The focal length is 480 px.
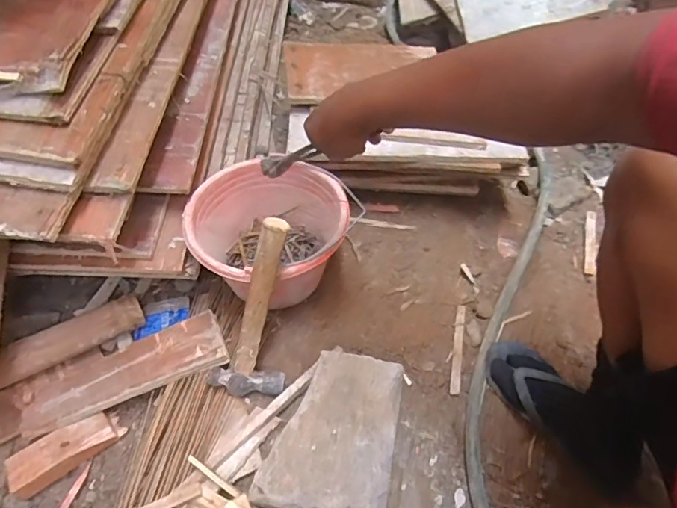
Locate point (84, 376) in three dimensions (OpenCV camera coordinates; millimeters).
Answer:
(-398, 192, 758)

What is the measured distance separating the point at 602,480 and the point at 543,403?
0.411 ft

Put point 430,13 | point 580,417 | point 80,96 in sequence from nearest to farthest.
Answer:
point 80,96 < point 580,417 < point 430,13

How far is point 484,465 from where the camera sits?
2.363 ft

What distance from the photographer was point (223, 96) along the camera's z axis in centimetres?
96.5

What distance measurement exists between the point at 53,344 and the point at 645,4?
4.545ft

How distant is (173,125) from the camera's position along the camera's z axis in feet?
2.72

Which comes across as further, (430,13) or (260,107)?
(430,13)

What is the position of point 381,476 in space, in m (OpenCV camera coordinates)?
(0.053, 0.274, 0.595)

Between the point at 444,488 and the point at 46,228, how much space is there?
0.64 m

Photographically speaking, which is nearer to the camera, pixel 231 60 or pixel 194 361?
pixel 194 361

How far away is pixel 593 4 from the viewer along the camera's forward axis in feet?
3.80

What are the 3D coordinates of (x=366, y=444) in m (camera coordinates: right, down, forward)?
(0.036, 0.242, 0.614)

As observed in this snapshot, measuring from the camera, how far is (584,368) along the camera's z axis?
2.690 feet

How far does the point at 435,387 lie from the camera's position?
0.79 m

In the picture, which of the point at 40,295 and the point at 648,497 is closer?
the point at 648,497

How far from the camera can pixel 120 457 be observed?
0.72 metres

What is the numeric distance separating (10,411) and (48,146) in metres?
0.42

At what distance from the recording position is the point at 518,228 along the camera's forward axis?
102.7 centimetres

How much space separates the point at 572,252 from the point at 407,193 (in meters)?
0.36

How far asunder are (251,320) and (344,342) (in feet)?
0.67

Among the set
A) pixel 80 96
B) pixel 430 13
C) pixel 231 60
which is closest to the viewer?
pixel 80 96

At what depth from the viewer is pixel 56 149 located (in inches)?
24.11
